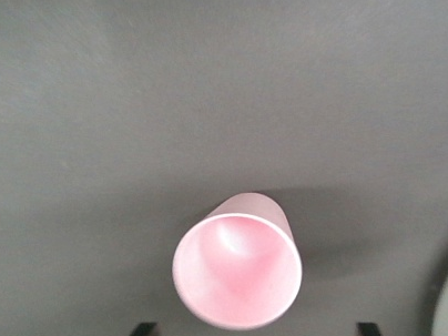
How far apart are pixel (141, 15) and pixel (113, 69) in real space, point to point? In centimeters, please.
They're about 4.2 cm apart.
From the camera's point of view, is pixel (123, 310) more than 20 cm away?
yes
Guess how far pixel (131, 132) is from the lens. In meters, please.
That's 0.330 m.
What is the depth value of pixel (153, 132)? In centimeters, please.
32.8 cm from the camera.
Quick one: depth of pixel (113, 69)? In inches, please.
About 12.7 in.
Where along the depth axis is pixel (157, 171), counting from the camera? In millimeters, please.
Roughly 334 mm from the viewpoint.
